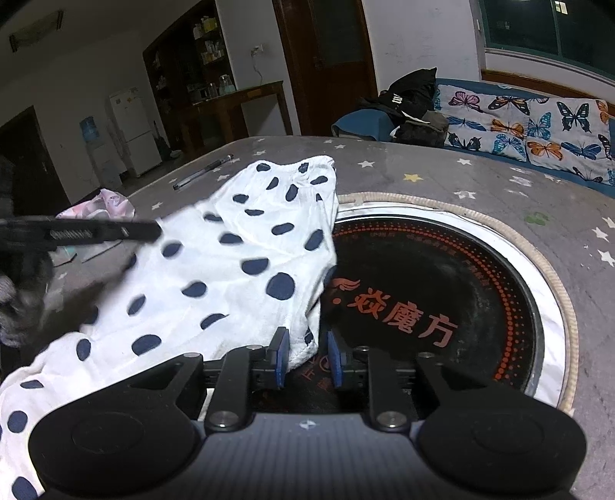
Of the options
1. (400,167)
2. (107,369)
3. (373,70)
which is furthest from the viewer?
(373,70)

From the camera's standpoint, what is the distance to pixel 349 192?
329 millimetres

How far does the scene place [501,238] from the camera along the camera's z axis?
8.67 inches

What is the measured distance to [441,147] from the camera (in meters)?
1.295

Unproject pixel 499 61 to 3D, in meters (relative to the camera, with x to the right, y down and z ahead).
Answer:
(1.499, -1.590, 1.400)

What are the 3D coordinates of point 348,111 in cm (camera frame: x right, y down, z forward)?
(37.0, -136.2, 223.8)

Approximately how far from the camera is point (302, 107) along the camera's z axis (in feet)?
7.896

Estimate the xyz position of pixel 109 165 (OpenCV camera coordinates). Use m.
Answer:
(-3.106, -1.595, 3.534)

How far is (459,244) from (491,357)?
4.54 inches

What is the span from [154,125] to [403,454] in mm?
5110

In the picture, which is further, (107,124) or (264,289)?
(107,124)

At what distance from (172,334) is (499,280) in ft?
0.799

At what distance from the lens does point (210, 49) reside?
2.614 metres

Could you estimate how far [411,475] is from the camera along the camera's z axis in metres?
0.039

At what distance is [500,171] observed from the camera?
0.320 metres

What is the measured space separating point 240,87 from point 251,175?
3020 millimetres

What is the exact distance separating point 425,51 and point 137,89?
160.94 inches

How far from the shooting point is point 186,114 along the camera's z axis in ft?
7.649

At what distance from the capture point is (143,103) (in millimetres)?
3536

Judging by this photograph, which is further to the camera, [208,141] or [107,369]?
[208,141]

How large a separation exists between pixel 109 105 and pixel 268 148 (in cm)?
440.6

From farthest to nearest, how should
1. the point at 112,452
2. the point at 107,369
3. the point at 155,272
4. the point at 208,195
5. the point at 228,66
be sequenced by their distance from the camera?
1. the point at 228,66
2. the point at 208,195
3. the point at 155,272
4. the point at 107,369
5. the point at 112,452

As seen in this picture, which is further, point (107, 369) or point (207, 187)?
point (207, 187)
